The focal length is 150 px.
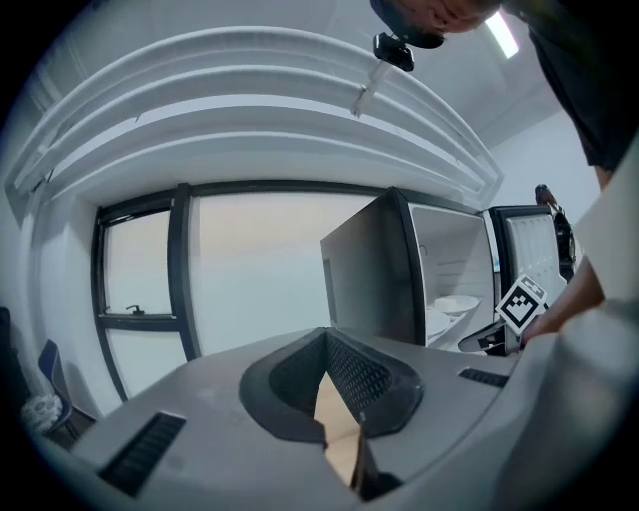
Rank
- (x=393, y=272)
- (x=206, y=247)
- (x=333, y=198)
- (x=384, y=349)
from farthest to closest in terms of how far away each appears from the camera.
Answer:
(x=333, y=198) → (x=206, y=247) → (x=393, y=272) → (x=384, y=349)

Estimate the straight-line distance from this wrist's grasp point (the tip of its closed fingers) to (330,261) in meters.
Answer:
0.324

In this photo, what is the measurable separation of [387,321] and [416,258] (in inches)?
4.40

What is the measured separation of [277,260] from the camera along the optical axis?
92.4cm

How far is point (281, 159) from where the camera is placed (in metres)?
0.781

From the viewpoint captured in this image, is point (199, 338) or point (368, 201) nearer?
point (199, 338)

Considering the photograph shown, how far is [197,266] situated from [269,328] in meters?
0.593

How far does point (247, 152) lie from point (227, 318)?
0.966 metres

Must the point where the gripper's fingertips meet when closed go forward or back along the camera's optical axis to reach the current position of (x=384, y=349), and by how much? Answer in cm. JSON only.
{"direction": "back", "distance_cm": 3.7}

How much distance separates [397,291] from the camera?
19.9 centimetres

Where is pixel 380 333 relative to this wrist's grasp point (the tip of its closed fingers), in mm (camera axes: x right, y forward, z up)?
(95, 127, -85)

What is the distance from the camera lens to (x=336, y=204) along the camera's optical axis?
3.654 feet

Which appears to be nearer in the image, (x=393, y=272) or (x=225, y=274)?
(x=393, y=272)

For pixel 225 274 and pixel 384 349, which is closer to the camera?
pixel 384 349

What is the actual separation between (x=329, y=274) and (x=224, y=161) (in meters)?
0.860

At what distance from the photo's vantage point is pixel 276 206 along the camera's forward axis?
97.5 cm

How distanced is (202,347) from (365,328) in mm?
1032

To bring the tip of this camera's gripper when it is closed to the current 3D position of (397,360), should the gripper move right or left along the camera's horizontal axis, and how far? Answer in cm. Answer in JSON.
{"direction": "right", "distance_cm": 3.0}

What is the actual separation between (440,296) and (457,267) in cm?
12.7

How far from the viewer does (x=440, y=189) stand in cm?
128.8

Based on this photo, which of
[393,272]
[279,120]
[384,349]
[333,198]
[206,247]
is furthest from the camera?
[333,198]

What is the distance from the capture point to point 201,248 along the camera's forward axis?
0.803 metres

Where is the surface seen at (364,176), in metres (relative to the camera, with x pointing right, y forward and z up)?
(0.328, 1.051, 0.604)

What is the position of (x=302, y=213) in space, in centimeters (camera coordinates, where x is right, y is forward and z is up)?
(-13.8, 102.1, 29.3)

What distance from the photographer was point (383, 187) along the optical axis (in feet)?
4.044

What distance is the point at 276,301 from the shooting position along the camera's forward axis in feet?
2.898

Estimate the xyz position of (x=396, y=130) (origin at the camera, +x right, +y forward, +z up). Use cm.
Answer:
(54.1, 83.6, 90.4)
